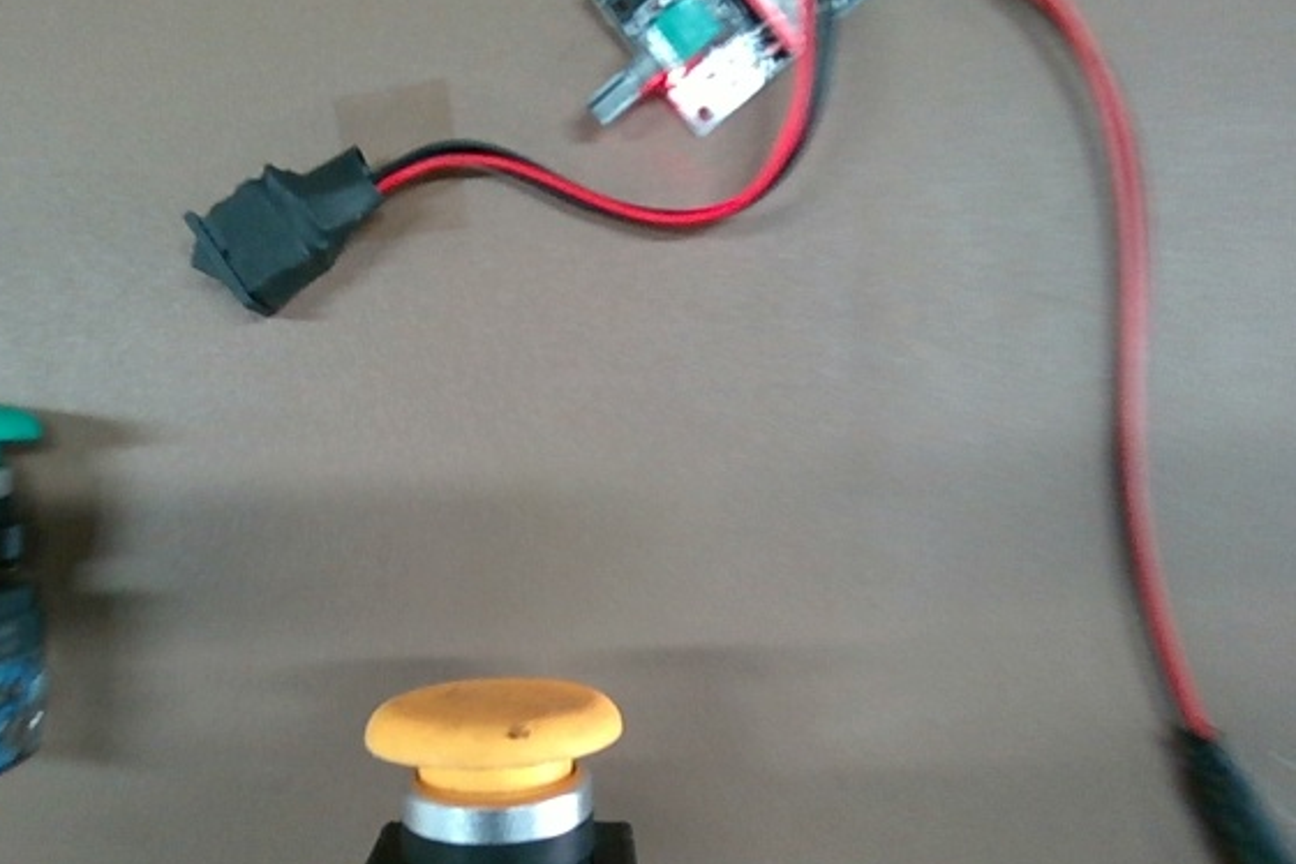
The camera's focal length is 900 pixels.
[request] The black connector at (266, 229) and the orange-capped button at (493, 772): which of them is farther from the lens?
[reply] The black connector.
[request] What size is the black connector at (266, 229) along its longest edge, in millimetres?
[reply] 36 millimetres.
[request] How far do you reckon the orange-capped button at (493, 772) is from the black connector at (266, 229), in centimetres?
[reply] 11.5 centimetres.
